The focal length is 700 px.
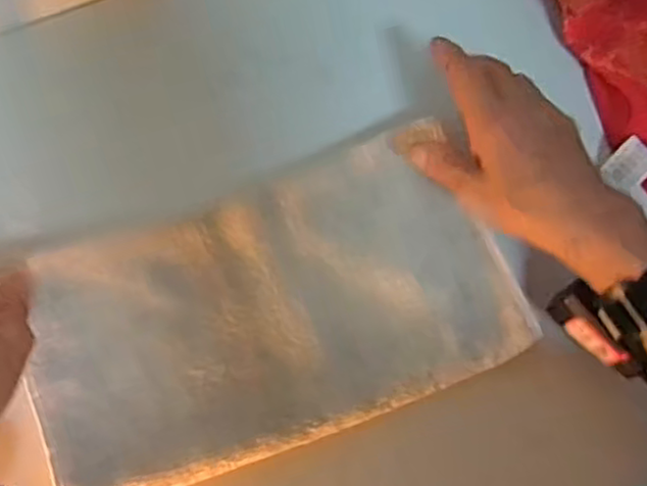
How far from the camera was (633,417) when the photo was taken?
0.48 meters

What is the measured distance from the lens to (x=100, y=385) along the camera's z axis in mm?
444

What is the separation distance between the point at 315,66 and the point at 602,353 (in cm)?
29.5

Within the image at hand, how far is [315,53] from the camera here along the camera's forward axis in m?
0.57

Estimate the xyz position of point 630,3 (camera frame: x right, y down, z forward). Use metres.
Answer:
(0.225, -0.175, 0.555)

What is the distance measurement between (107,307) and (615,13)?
431 millimetres

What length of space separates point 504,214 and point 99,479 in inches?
11.94

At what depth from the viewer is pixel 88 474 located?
16.70 inches

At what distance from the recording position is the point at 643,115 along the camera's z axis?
0.54m

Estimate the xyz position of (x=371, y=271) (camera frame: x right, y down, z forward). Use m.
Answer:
(0.033, 0.020, 0.486)

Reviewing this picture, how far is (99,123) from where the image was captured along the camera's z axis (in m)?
0.53

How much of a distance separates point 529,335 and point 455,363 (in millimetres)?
55

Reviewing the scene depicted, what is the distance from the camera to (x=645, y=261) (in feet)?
1.36

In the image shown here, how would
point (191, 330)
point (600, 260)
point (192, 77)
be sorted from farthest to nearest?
point (192, 77)
point (191, 330)
point (600, 260)

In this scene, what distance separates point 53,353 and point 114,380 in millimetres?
44

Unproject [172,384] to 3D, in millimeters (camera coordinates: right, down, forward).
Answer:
(-99, 93, 451)

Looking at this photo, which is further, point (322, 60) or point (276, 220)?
point (322, 60)

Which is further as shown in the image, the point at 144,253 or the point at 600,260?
the point at 144,253

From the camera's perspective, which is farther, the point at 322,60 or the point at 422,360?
the point at 322,60

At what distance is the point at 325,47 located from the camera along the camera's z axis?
573mm

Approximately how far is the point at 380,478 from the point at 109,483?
18.2 centimetres

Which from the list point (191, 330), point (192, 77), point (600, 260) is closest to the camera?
point (600, 260)

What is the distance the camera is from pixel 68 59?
0.54 meters
